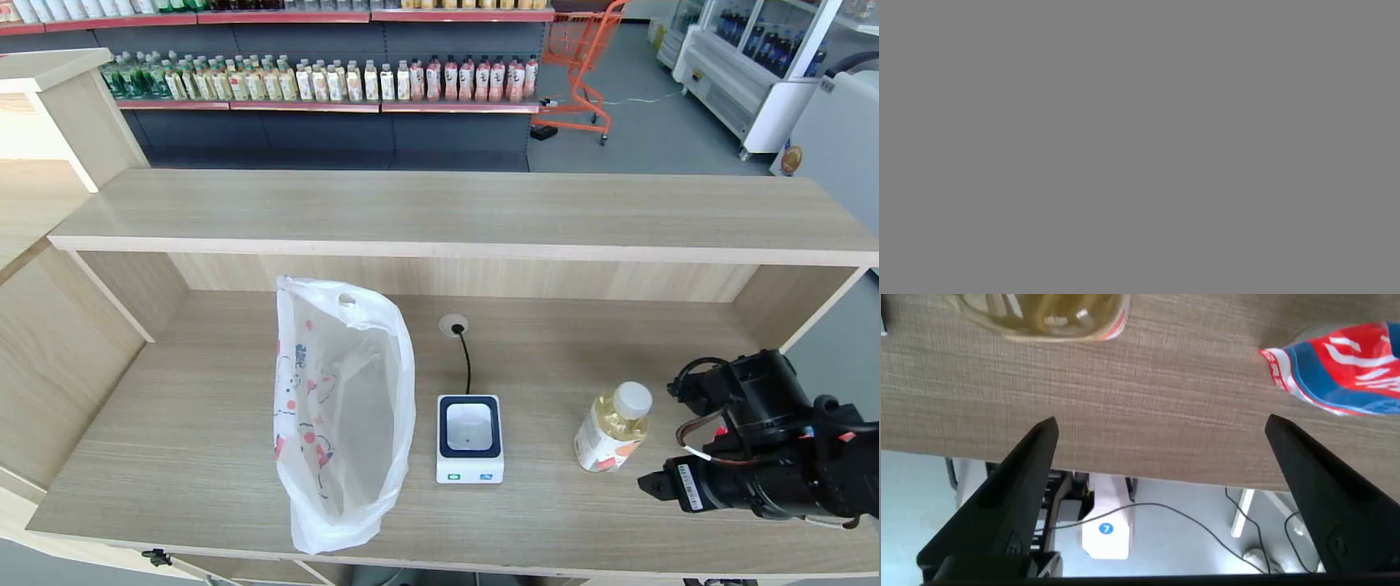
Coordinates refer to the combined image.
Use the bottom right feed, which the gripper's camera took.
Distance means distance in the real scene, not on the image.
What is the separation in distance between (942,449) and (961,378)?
61 millimetres

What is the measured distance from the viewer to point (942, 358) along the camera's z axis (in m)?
0.188

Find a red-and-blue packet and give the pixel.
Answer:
[1335, 367]

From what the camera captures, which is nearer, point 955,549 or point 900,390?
point 955,549

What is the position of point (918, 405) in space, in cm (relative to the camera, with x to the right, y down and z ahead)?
(-16.6, -2.5, 19.8)

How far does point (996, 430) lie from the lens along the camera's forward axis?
0.679ft

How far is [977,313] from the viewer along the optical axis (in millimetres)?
181

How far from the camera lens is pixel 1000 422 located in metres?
0.205

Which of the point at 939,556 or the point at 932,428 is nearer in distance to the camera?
the point at 939,556

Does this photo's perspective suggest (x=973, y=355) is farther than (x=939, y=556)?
Yes

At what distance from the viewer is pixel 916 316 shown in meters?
0.179

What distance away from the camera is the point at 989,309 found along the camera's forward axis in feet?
0.593

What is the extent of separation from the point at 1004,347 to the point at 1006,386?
1.12 inches

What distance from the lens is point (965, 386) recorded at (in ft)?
0.641

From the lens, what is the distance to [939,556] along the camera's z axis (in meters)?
0.062

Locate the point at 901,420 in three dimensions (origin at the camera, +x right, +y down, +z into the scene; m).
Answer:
(-0.181, -0.014, 0.201)

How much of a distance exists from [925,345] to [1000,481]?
0.547 ft
